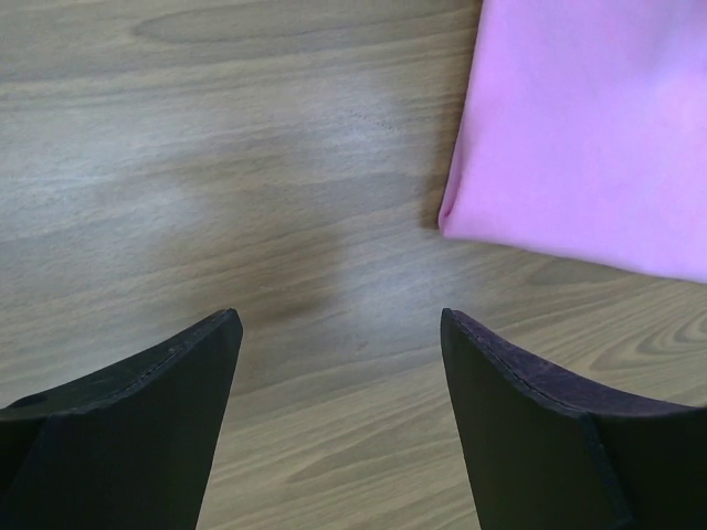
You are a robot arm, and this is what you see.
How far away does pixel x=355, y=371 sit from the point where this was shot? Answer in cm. around 21.9cm
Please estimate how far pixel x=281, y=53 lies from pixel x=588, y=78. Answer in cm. around 15.0cm
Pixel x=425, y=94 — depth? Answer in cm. around 20.1cm
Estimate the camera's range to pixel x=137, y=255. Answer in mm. around 182mm
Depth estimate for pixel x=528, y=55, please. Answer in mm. around 202mm
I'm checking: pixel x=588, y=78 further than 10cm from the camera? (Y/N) Y
